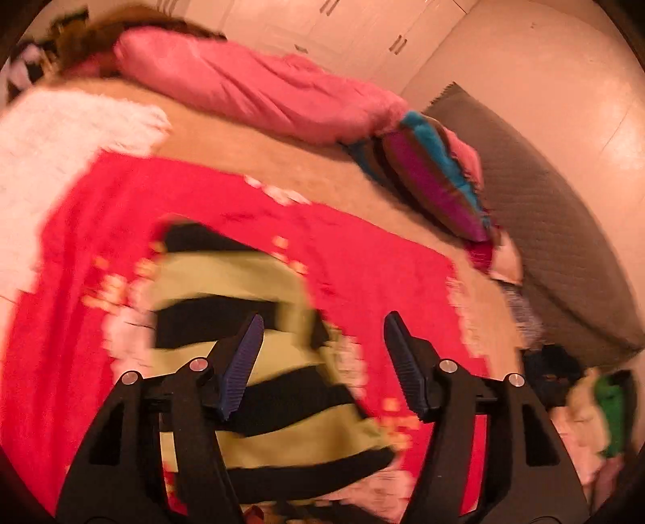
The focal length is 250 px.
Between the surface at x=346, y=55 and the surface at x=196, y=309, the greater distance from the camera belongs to the surface at x=346, y=55.
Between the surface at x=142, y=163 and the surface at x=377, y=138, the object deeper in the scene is the surface at x=377, y=138.
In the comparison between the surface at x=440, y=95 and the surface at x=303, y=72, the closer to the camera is the surface at x=303, y=72.
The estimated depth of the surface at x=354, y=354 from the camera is thirty-three centimetres.
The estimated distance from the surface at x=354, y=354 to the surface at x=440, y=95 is two hundred thirteen centimetres.
